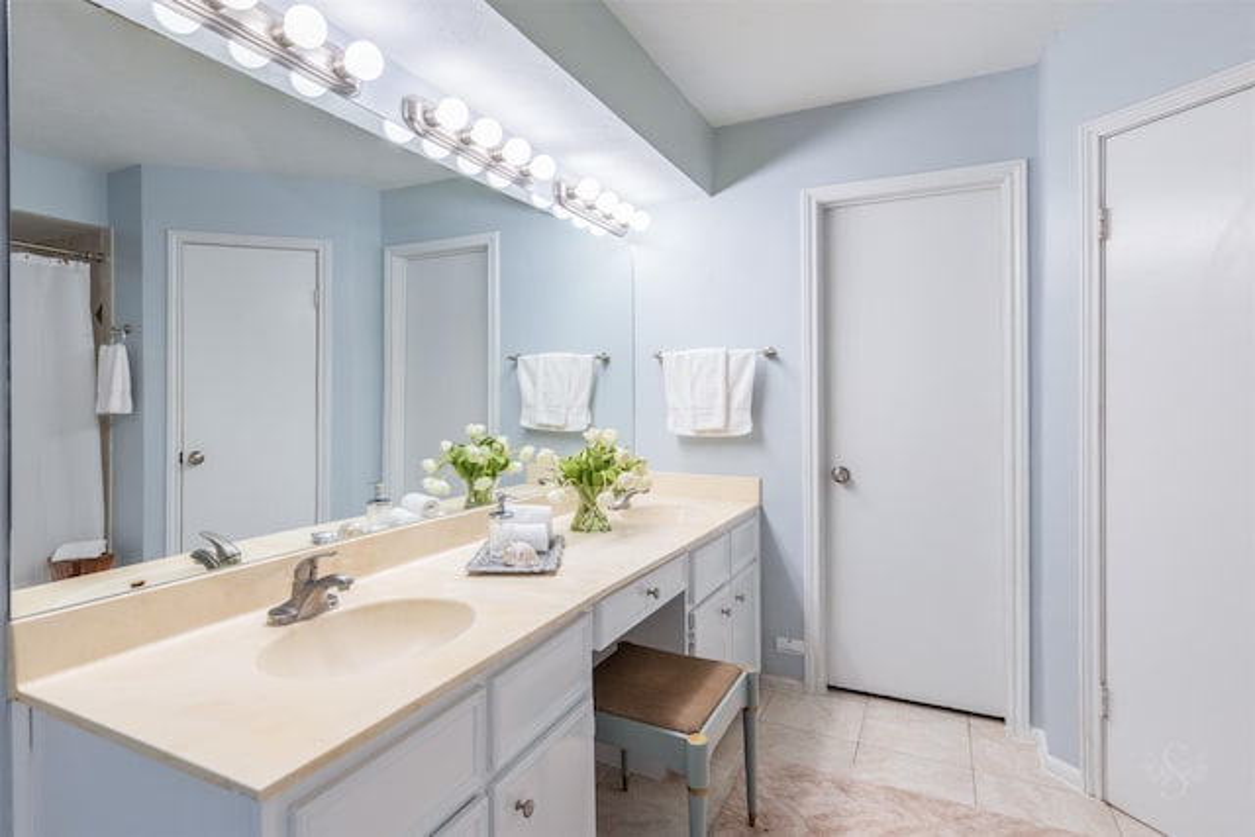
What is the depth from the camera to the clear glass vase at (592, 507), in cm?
204.5
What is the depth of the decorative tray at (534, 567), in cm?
154.6
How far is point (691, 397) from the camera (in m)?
2.55
